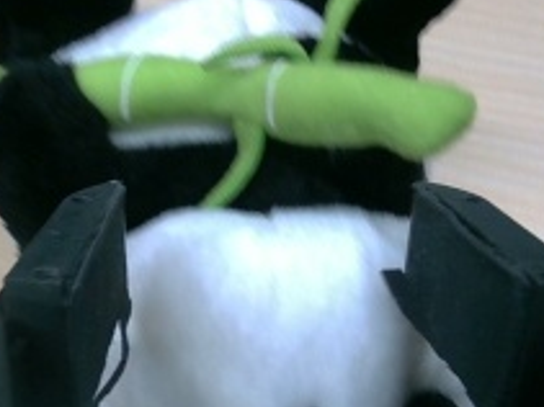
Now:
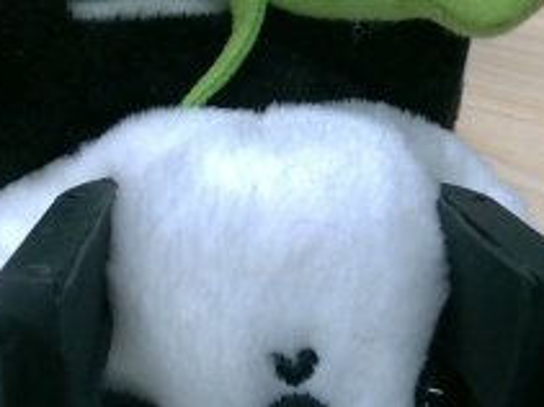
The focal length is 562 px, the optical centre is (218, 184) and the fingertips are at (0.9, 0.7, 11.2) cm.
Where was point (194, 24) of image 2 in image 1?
[209, 150]
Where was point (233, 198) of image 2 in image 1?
[258, 287]
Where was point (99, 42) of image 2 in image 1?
[135, 166]
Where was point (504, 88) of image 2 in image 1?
[473, 180]
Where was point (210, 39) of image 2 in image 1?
[221, 161]
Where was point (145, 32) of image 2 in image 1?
[172, 157]
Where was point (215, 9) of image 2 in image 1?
[226, 139]
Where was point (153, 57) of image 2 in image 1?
[178, 174]
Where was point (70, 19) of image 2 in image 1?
[114, 150]
